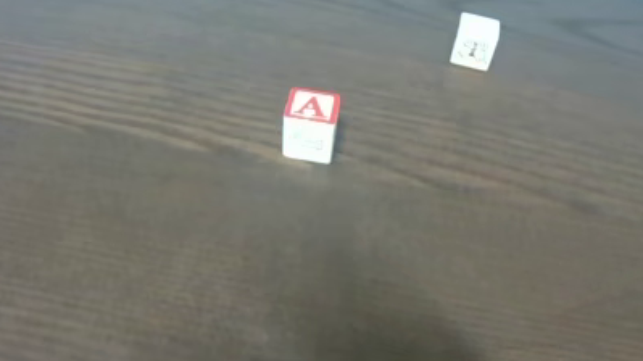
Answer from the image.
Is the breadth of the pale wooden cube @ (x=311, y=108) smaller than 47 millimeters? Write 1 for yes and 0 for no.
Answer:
1
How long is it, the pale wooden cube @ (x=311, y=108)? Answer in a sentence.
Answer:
The longest visible dimension of the pale wooden cube @ (x=311, y=108) is 41 millimeters.
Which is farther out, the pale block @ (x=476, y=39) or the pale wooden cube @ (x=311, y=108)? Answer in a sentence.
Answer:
When the pale block @ (x=476, y=39) and the pale wooden cube @ (x=311, y=108) are compared by camera distance, the farther is the pale block.
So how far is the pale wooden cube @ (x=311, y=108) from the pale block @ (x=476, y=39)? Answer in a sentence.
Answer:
The distance of the pale wooden cube @ (x=311, y=108) from the pale block @ (x=476, y=39) is about 166 millimeters.
